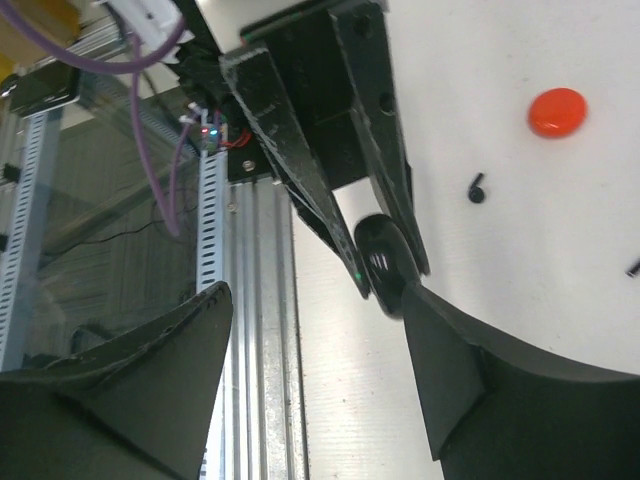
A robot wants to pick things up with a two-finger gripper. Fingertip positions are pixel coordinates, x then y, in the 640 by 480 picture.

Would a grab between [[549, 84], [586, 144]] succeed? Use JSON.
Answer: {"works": true}

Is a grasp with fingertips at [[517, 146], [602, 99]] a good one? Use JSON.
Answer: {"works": true}

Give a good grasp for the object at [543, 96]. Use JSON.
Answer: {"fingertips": [[516, 112], [596, 124]]}

